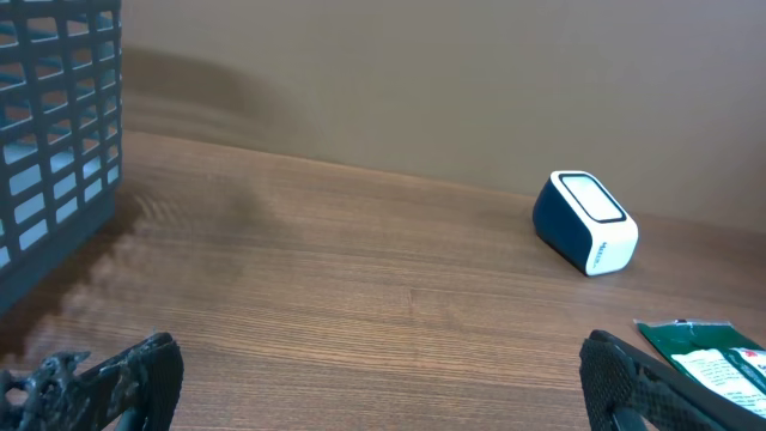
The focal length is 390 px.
Question: In which lateral direction, left or right, does the package located at [703, 347] sit relative to the gripper?
Answer: I'm going with right.

Question: What is the projected distance from the fingertips to the grey basket located at [60, 34] along the approach direction?
Answer: 21.5 centimetres or so.

Question: Tool frame: the grey basket located at [60, 34]'s up/down offset from the tool axis?
Answer: Should be 6.8 centimetres up.

Question: Please say if the grey basket located at [60, 34] is on the left or right of the tool.
Answer: left

